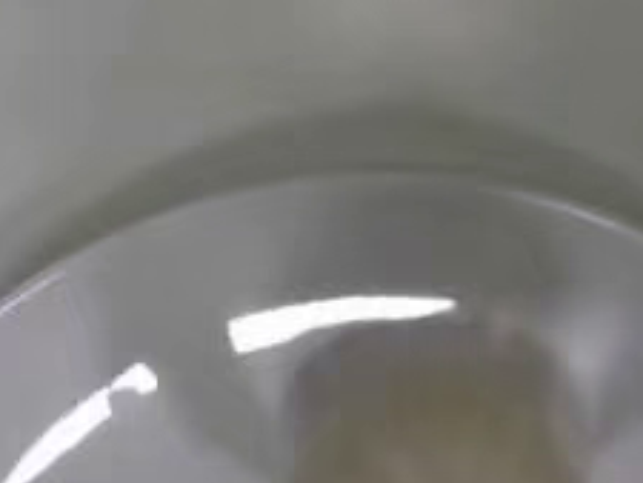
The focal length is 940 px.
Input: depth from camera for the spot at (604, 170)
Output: approximately 256mm
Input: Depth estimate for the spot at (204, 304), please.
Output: approximately 235mm
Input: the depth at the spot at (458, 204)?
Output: approximately 235mm
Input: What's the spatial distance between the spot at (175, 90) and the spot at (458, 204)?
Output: approximately 80mm
